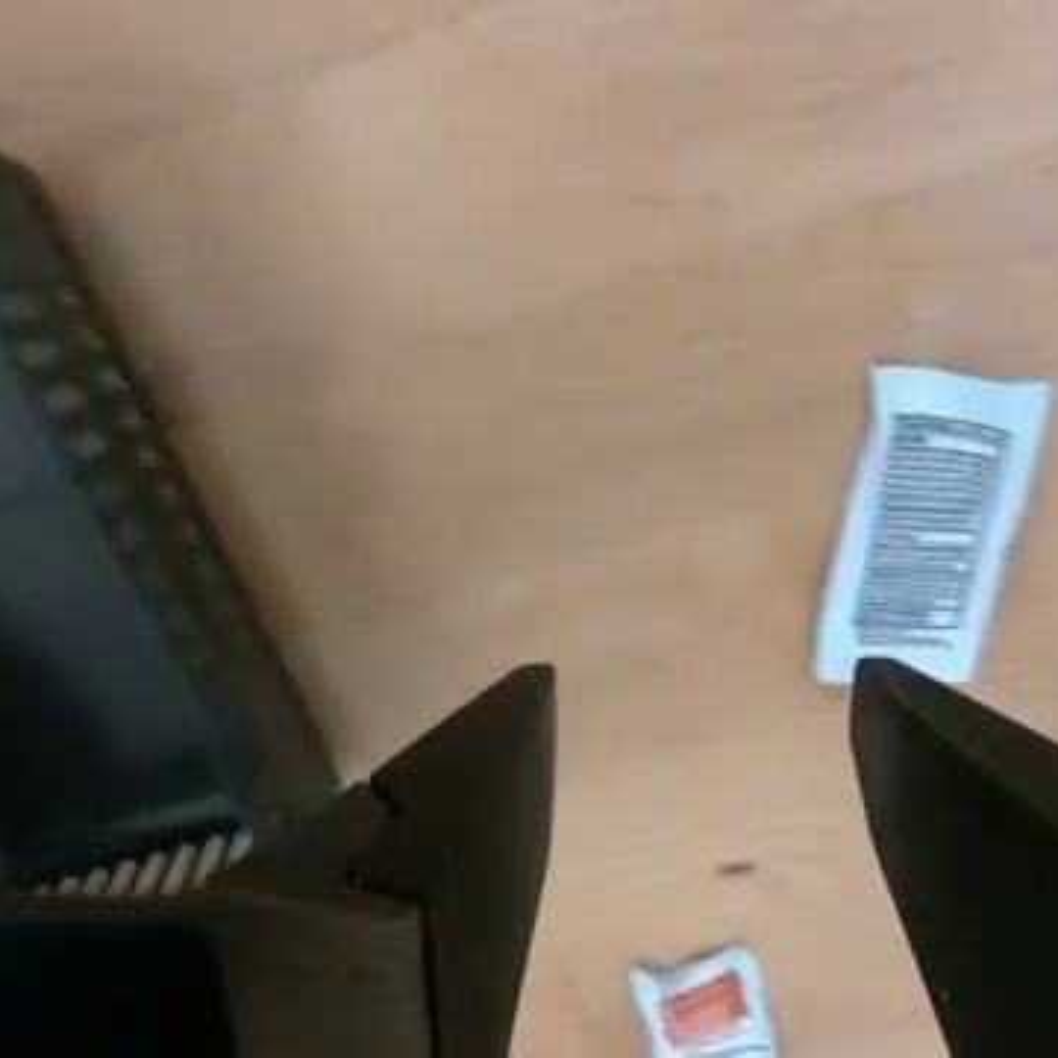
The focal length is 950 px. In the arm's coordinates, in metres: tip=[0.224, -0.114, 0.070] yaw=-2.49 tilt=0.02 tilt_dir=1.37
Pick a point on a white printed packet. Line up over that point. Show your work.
White printed packet: at (930, 527)
Spot straight below the gripper: (672, 486)
Gap right in the picture ≈ 0.049 m
Gap up in the picture ≈ -0.008 m
Picture right, in the arm's axes = (cos(yaw), sin(yaw)) = (cos(-2.49), sin(-2.49)) = (-0.795, -0.606)
Picture up, in the arm's axes = (-sin(yaw), cos(yaw)) = (0.606, -0.795)
Move = gap right × picture right + gap up × picture up = 0.049 × (-0.795, -0.606) + (-0.008) × (0.606, -0.795) = (-0.044, -0.023) m
Goal = tip + move = (0.224, -0.114) + (-0.044, -0.023) = (0.180, -0.137) m
Length of the move = √((-0.044)² + (-0.023)²) = 0.050 m
Lined up before the move (within 0.02 m)? 0.050 ≥ 0.02, so no
